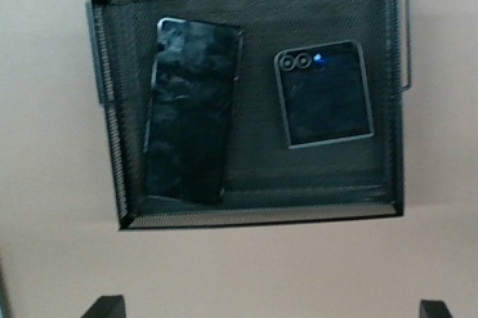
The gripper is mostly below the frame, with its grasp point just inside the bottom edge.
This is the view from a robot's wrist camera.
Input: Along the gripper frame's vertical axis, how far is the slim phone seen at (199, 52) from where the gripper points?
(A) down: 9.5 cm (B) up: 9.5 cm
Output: (B) up: 9.5 cm
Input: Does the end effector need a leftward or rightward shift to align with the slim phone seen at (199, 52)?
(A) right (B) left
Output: (B) left
